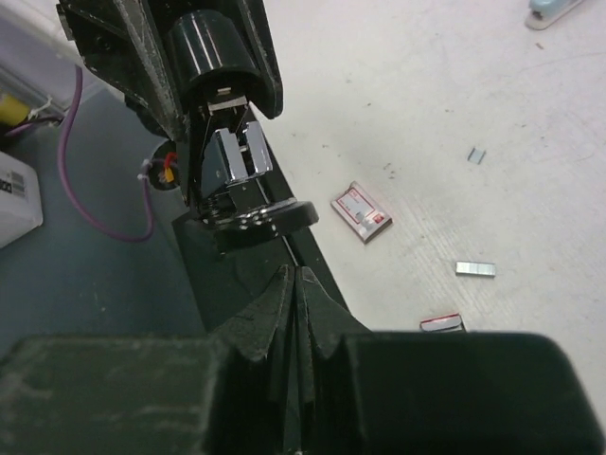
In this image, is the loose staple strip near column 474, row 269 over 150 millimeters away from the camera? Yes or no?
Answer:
yes
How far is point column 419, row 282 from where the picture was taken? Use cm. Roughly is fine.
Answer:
39 centimeters
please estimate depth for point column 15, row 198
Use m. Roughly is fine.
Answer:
0.58 meters
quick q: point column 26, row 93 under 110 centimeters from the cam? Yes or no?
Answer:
yes
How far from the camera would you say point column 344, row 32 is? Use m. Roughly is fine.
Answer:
0.55 meters
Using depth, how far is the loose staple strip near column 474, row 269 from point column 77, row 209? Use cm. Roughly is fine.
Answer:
58 centimeters
